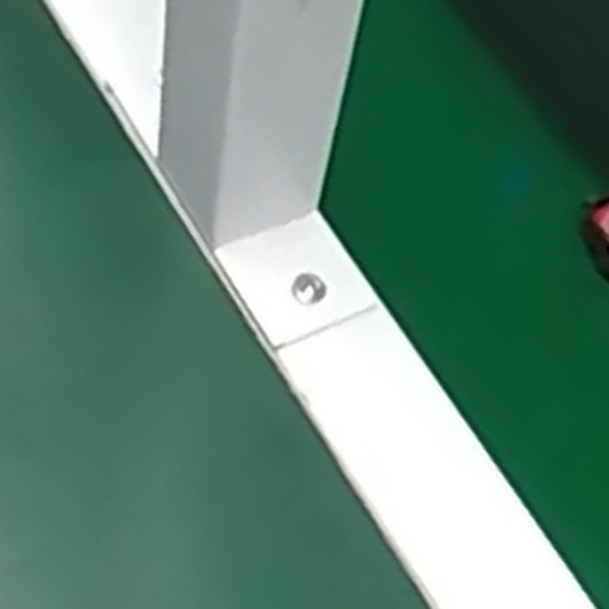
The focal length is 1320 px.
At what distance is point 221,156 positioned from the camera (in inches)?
14.91

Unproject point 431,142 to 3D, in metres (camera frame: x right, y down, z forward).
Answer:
(0.043, -0.054, 0.442)

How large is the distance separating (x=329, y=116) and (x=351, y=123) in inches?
1.58

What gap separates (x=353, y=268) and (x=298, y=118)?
0.056 m

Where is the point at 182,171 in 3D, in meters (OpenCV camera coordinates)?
(-0.038, -0.041, 0.410)

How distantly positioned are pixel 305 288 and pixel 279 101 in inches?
2.59

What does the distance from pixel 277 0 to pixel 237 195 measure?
3.01 inches

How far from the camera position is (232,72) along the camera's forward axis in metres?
0.351

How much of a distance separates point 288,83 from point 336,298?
2.98 inches

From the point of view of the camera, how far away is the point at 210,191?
0.392 m

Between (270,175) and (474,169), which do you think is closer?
(270,175)

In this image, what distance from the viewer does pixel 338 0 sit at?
0.348m

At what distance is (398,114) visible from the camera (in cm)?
43.9

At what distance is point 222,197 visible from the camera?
39.5 centimetres

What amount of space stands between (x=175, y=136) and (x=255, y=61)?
0.198 feet

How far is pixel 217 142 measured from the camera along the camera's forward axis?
14.70 inches

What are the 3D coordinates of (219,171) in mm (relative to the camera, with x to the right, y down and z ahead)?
(-25, -39, 383)

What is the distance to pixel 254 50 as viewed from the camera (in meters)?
0.348

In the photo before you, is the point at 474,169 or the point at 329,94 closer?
the point at 329,94

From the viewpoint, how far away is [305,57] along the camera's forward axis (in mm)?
362
